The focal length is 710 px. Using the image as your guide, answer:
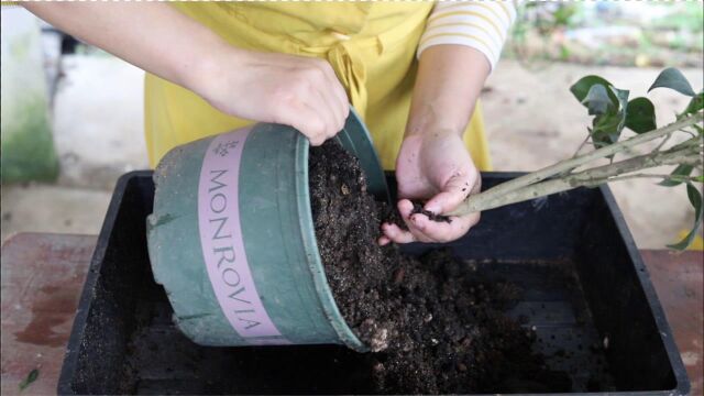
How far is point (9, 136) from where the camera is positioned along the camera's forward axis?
84.7 inches

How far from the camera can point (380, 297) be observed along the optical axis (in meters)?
0.95

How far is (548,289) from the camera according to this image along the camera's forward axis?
1.16 m

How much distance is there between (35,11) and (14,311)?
511 millimetres

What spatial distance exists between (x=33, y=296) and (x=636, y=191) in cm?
199

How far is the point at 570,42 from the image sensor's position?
122 inches

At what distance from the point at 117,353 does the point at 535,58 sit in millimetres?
2471

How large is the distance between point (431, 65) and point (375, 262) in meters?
0.37

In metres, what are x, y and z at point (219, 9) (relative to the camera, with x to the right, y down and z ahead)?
(-0.20, -0.28, 1.06)

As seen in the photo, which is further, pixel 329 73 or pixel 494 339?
pixel 494 339

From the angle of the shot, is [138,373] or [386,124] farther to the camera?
[386,124]

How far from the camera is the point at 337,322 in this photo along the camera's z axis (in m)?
0.82

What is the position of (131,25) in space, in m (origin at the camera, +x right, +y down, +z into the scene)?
(-0.24, -0.19, 0.79)

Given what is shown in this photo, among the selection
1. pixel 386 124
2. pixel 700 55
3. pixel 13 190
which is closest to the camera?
pixel 386 124

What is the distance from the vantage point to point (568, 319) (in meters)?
1.11

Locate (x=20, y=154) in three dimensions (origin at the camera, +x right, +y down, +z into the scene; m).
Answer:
(-1.05, -0.14, 2.26)

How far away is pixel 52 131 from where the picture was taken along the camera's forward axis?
237 cm

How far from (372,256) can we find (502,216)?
1.02ft

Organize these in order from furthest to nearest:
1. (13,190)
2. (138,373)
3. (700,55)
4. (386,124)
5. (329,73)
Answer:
(700,55) → (13,190) → (386,124) → (138,373) → (329,73)

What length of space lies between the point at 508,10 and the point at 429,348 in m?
0.59

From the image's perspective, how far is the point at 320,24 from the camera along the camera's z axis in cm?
104

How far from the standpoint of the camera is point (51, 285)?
3.73ft

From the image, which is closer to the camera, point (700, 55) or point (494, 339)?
point (494, 339)
